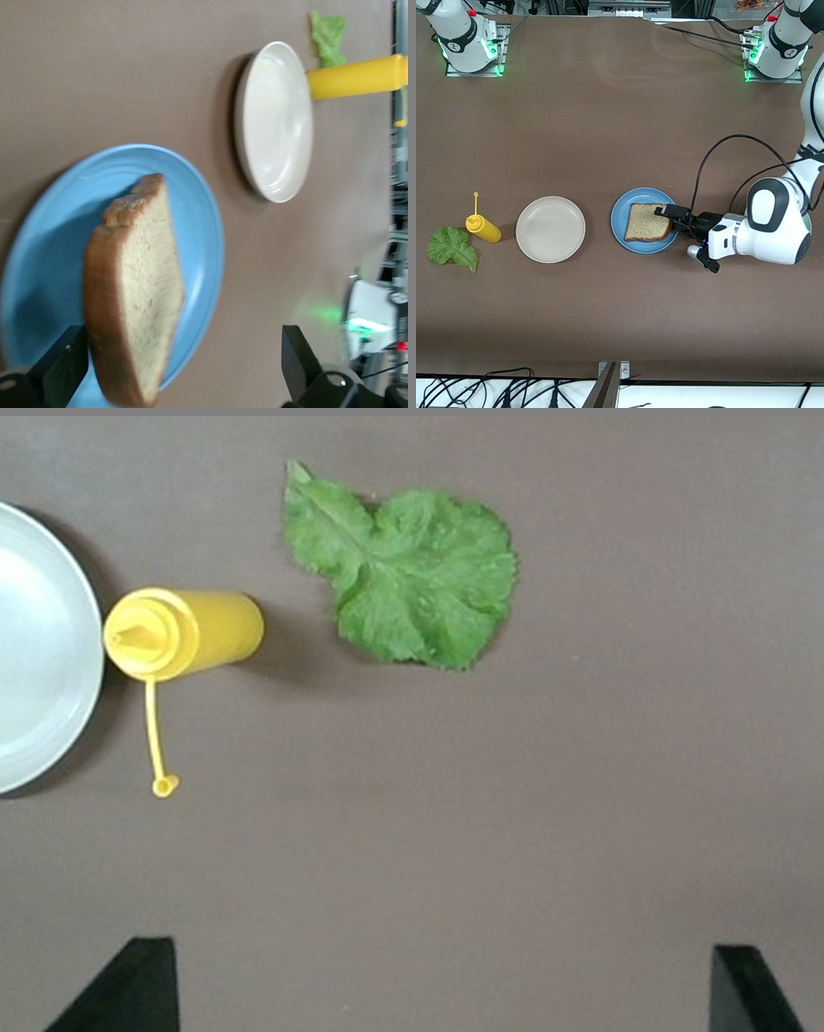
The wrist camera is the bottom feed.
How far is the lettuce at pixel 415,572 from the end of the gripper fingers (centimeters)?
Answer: Approx. 44.0 cm.
